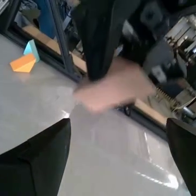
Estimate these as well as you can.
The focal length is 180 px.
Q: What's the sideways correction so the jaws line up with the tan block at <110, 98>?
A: The side-to-side move that centers the gripper on the tan block at <110, 98> is 2mm left.
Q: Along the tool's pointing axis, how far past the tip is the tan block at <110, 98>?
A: To be level with the tan block at <110, 98>, the gripper must still advance 24mm.
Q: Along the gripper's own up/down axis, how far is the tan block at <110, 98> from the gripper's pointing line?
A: The gripper's vertical error to the tan block at <110, 98>, expressed in its own frame, is 10mm up.
